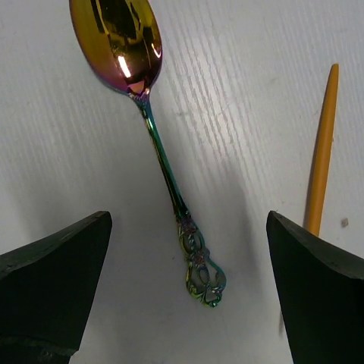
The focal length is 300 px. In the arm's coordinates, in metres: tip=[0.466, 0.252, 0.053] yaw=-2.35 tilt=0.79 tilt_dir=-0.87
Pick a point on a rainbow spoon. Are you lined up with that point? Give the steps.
Rainbow spoon: at (159, 144)
Where the gripper would land, going straight down: (185, 208)
Error right in the picture ≈ -0.016 m
Error up in the picture ≈ 0.038 m
Picture right, in the arm's axes = (cos(yaw), sin(yaw)) = (cos(-2.35), sin(-2.35)) = (-0.703, -0.711)
Picture up, in the arm's axes = (-sin(yaw), cos(yaw)) = (0.711, -0.703)
Move = error right × picture right + error up × picture up = -0.016 × (-0.703, -0.711) + 0.038 × (0.711, -0.703) = (0.038, -0.015) m
Goal = tip + move = (0.466, 0.252) + (0.038, -0.015) = (0.504, 0.237) m
Length of the move = √(0.038² + (-0.015)²) = 0.041 m
Lined up (within 0.02 m)? 0.041 ≥ 0.02, so no
